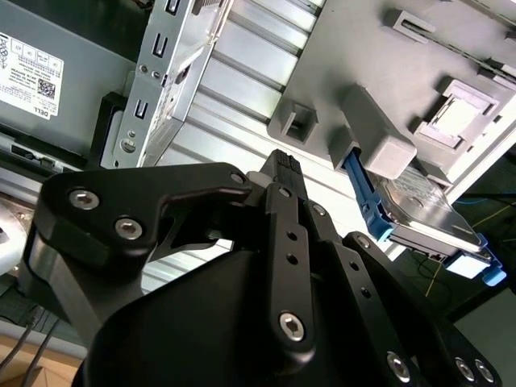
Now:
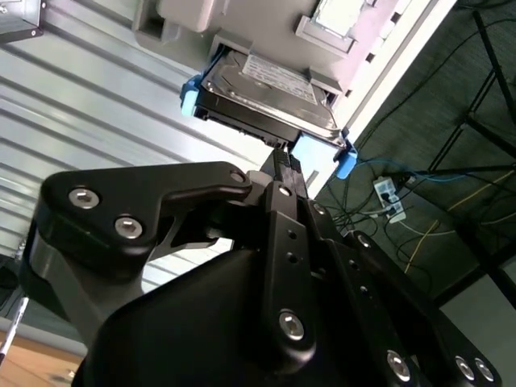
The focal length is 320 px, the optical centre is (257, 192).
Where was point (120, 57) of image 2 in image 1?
[248, 144]
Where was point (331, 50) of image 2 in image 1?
[441, 146]
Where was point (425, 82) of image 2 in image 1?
hidden
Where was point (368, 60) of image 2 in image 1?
[468, 150]
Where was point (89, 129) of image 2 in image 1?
hidden
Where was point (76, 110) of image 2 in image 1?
hidden
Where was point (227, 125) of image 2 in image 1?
[403, 245]
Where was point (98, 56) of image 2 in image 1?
[229, 143]
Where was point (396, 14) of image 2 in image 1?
[498, 116]
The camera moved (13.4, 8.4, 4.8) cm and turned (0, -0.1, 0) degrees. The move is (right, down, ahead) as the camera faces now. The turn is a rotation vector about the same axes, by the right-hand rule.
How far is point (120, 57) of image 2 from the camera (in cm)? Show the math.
Match in image 1: (248, 144)
Lens distortion: small
With the camera's turn undone = (248, 144) rotated by (0, 0.1, 0) degrees = (249, 144)
Parallax in x = 249 - 120 = 129 px
Pixels from centre = 249 - 257 = -8 px
Depth = (focal length · move right - pixels from centre · move ahead) / parallax = (320 · 13.4 - (-8) · 4.8) / 129 = (4288 - (-38.4)) / 129 = 4326.4 / 129 = 33.5 cm
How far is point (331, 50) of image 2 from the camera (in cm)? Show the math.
Match in image 1: (441, 146)
Lens distortion: small
With the camera's turn undone = (441, 146) rotated by (0, 0.1, 0) degrees = (442, 146)
Parallax in x = 442 - 331 = 111 px
Pixels from centre = 442 - 257 = 185 px
Depth = (focal length · move right - pixels from centre · move ahead) / parallax = (320 · 13.4 - 185 · 4.8) / 111 = (4288 - 888) / 111 = 3400 / 111 = 30.6 cm
